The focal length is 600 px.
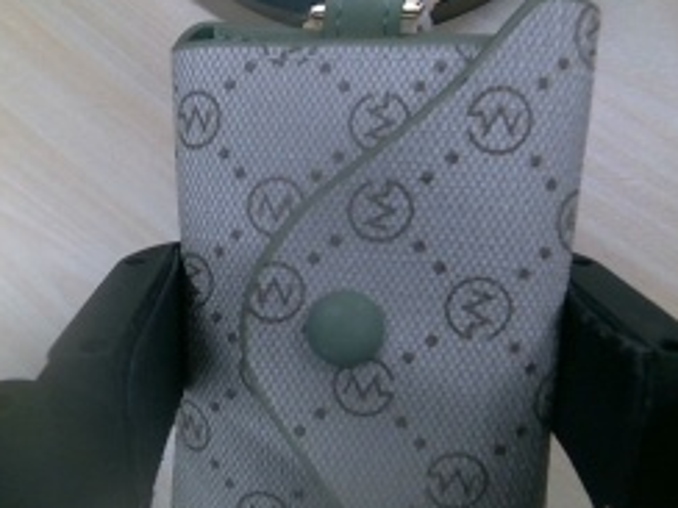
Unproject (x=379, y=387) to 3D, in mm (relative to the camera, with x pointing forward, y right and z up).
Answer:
(80, 5, -17)

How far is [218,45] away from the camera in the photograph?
74mm

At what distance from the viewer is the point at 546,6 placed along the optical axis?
0.228 ft

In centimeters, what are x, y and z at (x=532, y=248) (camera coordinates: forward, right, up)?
(7.6, 2.4, 0.1)

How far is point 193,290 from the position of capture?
0.08 m

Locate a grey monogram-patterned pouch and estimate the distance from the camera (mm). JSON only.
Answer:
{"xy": [376, 167], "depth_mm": 74}

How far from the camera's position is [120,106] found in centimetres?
18.9

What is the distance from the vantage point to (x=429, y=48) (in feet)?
0.24

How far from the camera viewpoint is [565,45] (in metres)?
0.07

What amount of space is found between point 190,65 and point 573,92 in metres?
0.05

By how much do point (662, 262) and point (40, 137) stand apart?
19.6 cm

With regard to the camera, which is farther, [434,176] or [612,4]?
[612,4]

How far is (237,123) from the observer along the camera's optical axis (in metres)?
0.08

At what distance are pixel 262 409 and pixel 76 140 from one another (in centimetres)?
14.7

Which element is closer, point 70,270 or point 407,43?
point 407,43

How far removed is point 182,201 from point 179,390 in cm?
2.7

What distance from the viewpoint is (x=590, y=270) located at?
3.56 inches

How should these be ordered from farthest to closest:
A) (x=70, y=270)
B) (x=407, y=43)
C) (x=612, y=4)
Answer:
(x=70, y=270) > (x=612, y=4) > (x=407, y=43)
